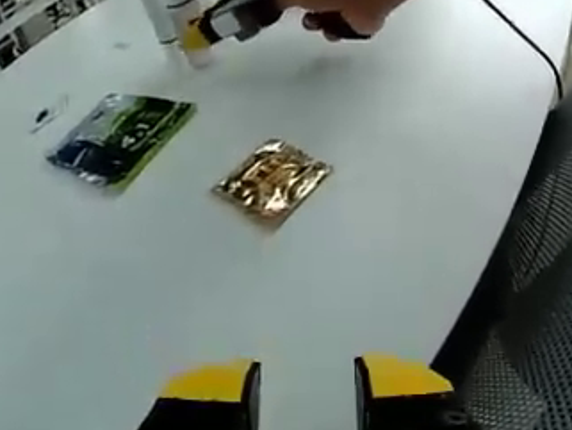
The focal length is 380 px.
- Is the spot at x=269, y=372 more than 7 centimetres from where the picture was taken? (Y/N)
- Y
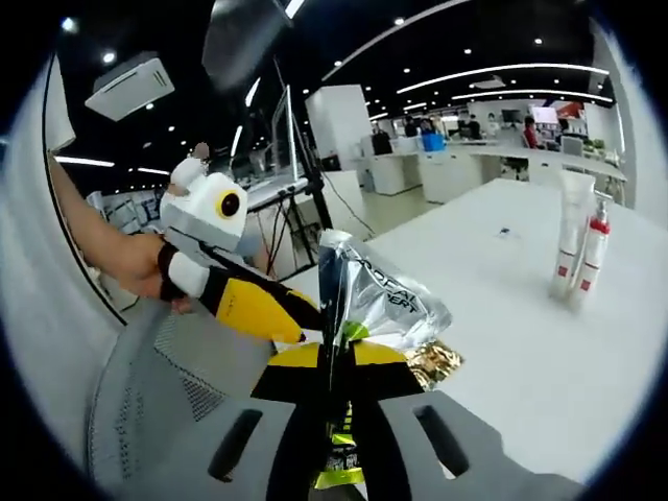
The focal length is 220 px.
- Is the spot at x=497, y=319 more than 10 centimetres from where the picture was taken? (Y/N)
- Y
